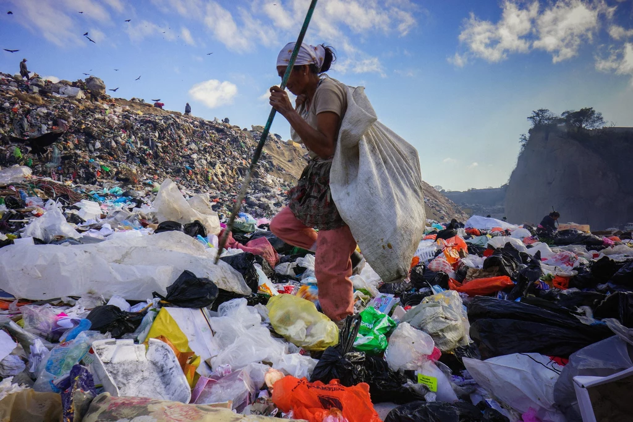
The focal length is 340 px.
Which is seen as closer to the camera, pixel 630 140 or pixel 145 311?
pixel 145 311

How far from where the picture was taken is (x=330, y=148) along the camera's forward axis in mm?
1773

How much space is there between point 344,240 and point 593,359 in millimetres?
1143

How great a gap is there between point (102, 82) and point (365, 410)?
16.7 m

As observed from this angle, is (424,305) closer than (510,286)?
Yes

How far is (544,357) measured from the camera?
135 centimetres

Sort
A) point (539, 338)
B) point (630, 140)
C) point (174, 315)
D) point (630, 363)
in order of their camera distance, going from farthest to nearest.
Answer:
point (630, 140) > point (174, 315) > point (539, 338) > point (630, 363)

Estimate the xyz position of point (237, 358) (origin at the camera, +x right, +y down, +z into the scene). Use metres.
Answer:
(-0.37, 0.69, 1.59)

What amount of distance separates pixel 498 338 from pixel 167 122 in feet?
47.9

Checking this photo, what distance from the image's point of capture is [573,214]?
904 inches

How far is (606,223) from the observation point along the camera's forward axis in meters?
21.4

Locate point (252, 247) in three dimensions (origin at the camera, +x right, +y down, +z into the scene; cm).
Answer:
(-65, 37, 348)

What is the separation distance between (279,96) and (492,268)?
2421 millimetres

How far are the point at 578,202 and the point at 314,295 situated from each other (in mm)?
26709

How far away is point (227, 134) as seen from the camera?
1680cm

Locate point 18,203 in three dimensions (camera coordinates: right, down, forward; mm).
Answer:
(-3978, -95, 4574)

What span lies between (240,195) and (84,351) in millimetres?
1147

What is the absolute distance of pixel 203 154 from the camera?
13.8 meters

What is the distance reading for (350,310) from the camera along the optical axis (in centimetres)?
199

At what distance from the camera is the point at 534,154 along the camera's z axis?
2747 centimetres

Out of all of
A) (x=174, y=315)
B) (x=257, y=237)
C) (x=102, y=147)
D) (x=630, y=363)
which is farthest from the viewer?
(x=102, y=147)

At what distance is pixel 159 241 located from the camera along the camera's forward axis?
261 centimetres
